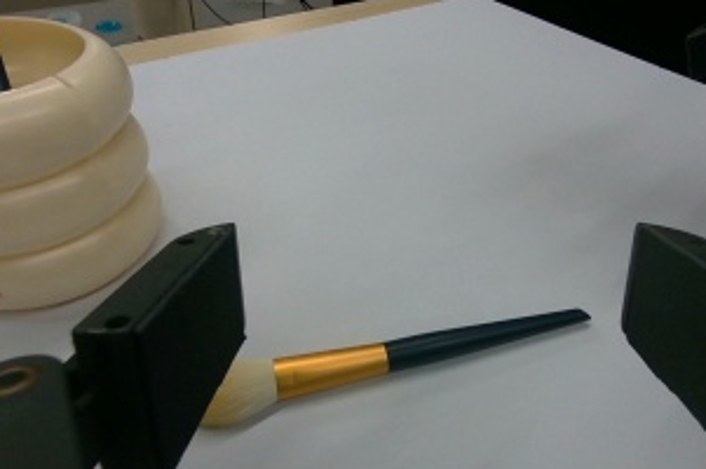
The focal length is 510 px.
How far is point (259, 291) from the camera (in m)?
0.245
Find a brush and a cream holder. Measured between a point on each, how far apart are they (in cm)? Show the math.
Brush: pixel (263, 383), depth ≈ 19.4 cm
Cream holder: pixel (29, 205), depth ≈ 19.0 cm
Gap across the image ≈ 11.1 cm
Depth gap = 19.4 − 19.0 = 0.4 cm
Total distance = √(gap across the image² + depth gap²) = √(11.1² + 0.4²) = 11.1 cm
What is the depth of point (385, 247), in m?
0.278
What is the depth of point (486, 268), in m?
0.273
